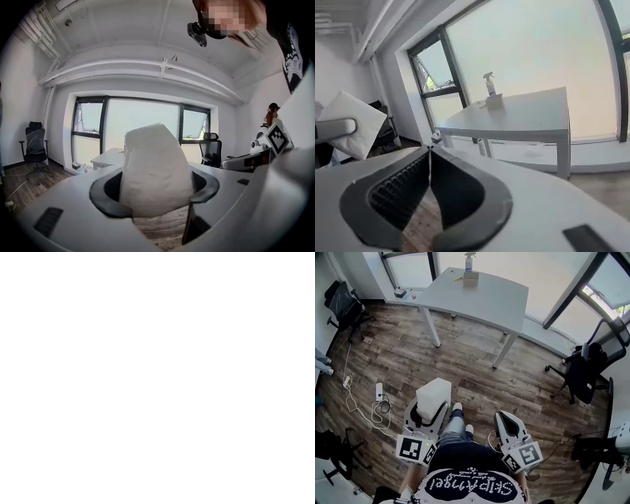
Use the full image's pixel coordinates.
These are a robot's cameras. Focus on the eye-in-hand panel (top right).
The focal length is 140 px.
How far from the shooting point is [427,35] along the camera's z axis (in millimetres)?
1643

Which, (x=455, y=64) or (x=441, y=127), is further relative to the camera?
(x=455, y=64)

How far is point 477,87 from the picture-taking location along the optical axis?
1.76 meters

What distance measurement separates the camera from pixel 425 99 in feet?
7.63

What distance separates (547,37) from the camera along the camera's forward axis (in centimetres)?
110.2

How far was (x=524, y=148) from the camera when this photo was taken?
1.64m

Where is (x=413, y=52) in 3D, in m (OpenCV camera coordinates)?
(-0.951, -1.205, 1.937)

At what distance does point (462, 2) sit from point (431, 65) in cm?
124.0

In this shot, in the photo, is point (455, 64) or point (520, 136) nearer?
point (520, 136)

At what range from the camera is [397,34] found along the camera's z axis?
1575 millimetres

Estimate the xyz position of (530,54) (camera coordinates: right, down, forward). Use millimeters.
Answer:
(603, -652, 1254)

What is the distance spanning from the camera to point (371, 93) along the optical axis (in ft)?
7.82

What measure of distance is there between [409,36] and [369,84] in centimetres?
163.6

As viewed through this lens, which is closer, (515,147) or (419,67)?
(515,147)

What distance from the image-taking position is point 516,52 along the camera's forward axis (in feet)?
4.30

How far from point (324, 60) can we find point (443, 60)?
2415mm

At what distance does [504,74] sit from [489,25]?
0.57 m
